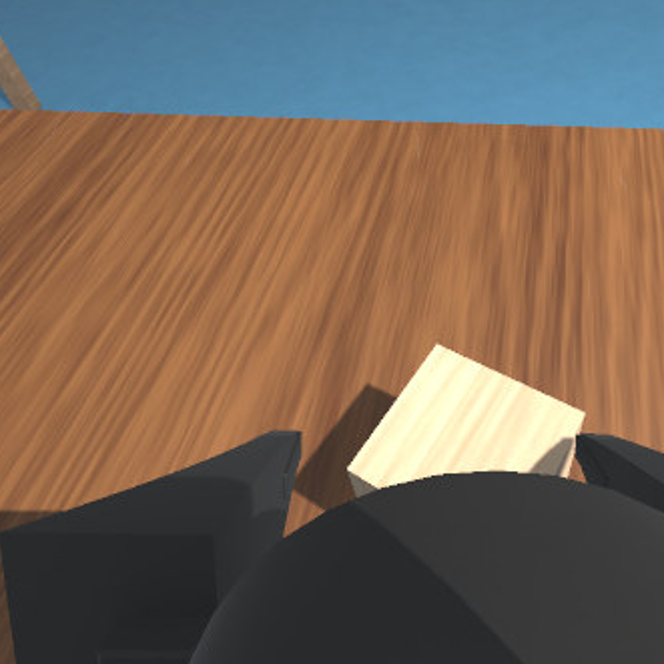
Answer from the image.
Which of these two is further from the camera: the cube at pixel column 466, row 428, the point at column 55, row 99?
point at column 55, row 99

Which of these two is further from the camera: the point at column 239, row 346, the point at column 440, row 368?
point at column 239, row 346

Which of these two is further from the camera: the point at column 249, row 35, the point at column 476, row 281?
point at column 249, row 35

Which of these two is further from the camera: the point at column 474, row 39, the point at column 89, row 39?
point at column 89, row 39

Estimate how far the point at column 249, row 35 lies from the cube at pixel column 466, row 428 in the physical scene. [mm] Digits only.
2288

